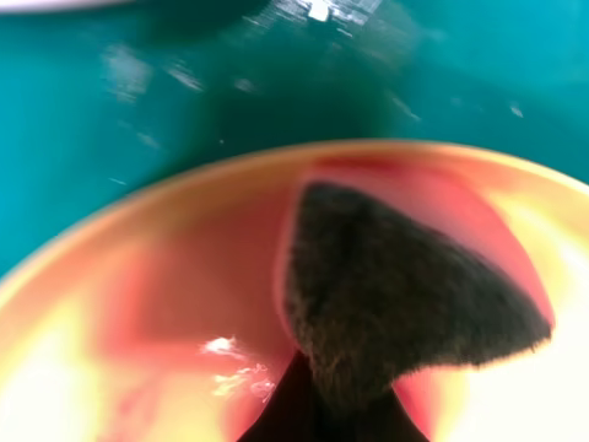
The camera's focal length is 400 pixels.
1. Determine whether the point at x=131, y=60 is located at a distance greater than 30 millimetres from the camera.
Yep
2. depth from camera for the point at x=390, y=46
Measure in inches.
3.2 inches
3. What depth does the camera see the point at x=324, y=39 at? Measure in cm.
8.0 centimetres
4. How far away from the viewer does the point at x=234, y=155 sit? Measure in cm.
8.6 centimetres
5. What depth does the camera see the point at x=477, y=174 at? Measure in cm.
8.8 centimetres
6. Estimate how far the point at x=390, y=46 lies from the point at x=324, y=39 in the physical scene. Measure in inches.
0.5 inches
